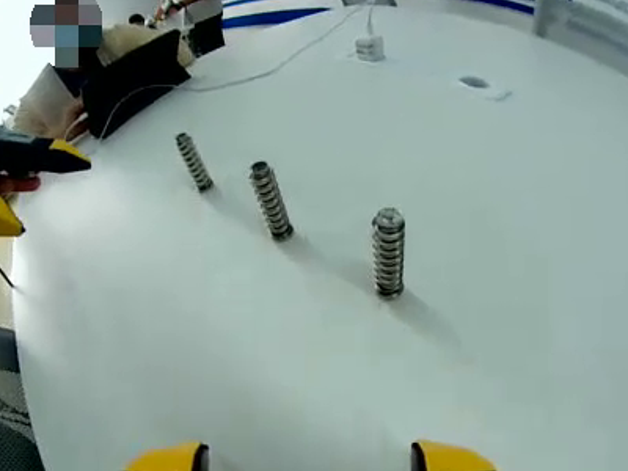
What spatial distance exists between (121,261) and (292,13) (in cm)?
317.2

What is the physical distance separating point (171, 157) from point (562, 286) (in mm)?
387

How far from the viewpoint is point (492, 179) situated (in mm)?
234

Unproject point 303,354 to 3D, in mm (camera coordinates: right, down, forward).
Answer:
(-5, 62, 165)

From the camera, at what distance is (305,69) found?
46.9 centimetres

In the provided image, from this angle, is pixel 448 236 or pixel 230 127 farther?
pixel 230 127

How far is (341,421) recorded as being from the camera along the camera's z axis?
0.137 m

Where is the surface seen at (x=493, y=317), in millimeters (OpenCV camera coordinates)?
(99, 42, 158)

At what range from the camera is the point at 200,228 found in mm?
251

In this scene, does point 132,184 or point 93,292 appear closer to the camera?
point 93,292

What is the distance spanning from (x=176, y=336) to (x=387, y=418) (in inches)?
5.25

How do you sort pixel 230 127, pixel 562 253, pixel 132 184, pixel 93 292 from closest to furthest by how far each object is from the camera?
1. pixel 562 253
2. pixel 93 292
3. pixel 132 184
4. pixel 230 127

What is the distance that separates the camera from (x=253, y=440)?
13.6cm

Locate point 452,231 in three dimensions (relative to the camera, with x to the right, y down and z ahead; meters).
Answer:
(0.091, -0.005, 0.204)

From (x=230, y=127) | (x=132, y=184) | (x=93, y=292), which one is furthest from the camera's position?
(x=230, y=127)

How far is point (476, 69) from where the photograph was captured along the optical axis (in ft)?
1.333

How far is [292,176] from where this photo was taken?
0.893 ft

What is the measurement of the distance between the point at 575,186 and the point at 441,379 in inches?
8.49

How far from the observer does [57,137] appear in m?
0.541

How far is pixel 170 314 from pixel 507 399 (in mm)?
205

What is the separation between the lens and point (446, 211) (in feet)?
0.714

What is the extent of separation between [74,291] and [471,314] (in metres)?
0.309

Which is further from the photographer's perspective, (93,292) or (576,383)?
(93,292)
